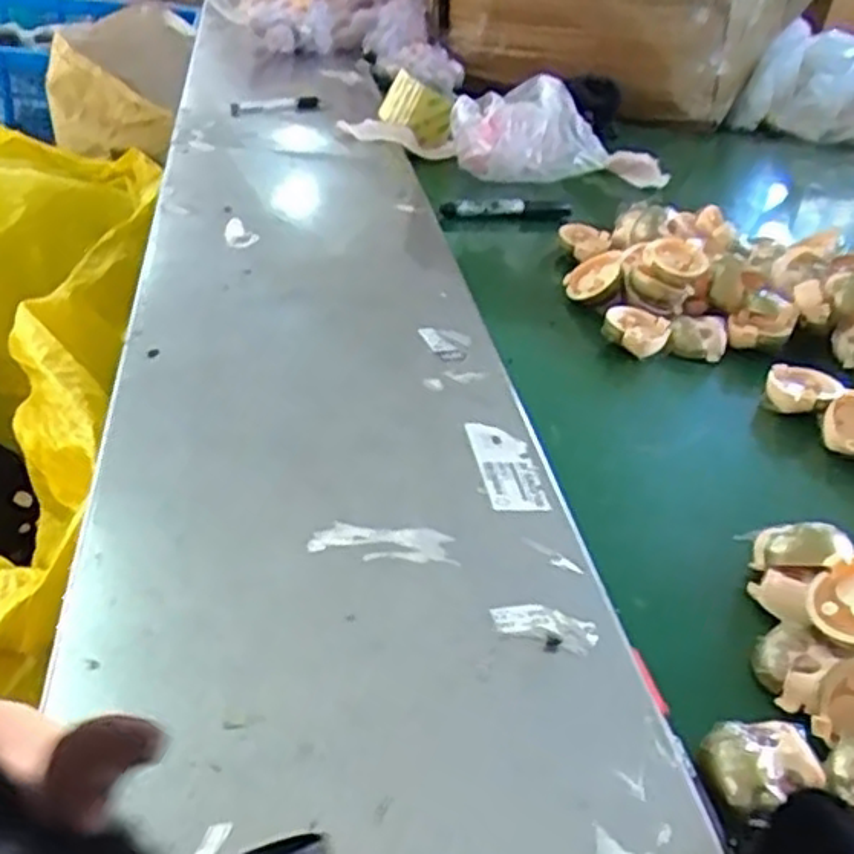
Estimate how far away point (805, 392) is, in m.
0.625
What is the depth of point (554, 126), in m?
0.949
